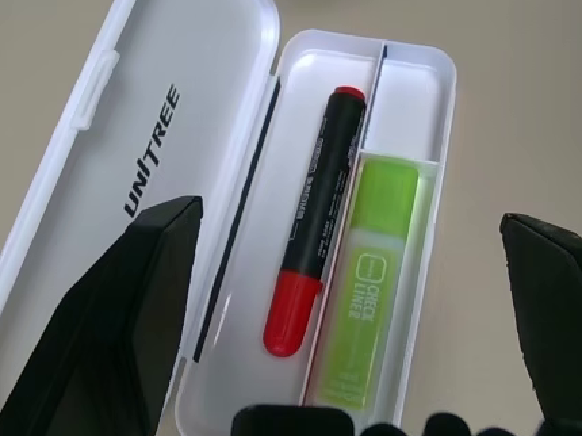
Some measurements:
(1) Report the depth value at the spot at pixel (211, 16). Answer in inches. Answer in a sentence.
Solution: The estimated depth of the spot at pixel (211, 16) from the camera is 8.7 in.
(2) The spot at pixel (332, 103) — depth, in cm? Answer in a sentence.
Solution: Measured from the camera, the spot at pixel (332, 103) is 24.3 cm away.
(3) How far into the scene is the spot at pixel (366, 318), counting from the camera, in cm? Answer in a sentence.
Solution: The range from the camera to the spot at pixel (366, 318) is 21.0 cm.
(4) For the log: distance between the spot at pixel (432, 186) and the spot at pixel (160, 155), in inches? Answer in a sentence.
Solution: The spot at pixel (432, 186) and the spot at pixel (160, 155) sit about 4.6 in from each other.
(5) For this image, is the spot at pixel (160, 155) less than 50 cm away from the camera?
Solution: yes
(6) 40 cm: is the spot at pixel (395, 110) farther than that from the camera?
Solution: no
